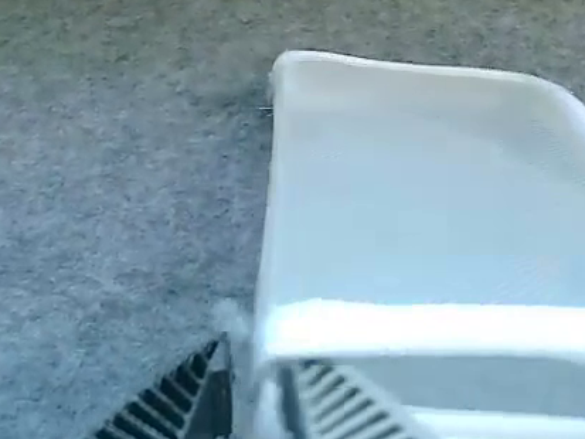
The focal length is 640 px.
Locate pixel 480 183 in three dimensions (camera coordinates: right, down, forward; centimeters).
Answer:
(7.6, -1.4, 26.6)

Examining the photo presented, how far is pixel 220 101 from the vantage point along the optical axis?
33.7 cm

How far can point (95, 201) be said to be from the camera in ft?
0.953

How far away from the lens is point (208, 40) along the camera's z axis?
37.4 cm

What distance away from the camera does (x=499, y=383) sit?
142 mm

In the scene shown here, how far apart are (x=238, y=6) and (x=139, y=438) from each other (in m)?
0.337

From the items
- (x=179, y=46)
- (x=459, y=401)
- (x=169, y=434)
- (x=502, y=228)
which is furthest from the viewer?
(x=179, y=46)

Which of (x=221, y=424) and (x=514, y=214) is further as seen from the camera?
(x=514, y=214)

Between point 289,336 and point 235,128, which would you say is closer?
point 289,336

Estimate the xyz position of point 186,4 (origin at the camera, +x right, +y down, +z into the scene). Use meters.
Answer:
(-0.065, -0.131, 0.394)

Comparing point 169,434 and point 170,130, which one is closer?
point 169,434

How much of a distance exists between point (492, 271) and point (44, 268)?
0.179 metres

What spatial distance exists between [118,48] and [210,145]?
102mm

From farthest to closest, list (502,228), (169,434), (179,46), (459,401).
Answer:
(179,46) → (502,228) → (459,401) → (169,434)

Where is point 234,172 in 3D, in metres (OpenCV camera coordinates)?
(-0.027, -0.022, 0.302)

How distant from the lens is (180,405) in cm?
11.2

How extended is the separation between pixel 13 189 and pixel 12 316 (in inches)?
2.93

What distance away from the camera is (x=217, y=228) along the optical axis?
10.98 inches

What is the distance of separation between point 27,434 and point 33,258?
0.081 metres

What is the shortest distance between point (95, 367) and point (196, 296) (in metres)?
0.047

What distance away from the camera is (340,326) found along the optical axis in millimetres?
132

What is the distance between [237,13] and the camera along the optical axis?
1.276 ft

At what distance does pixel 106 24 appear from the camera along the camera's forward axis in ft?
1.253
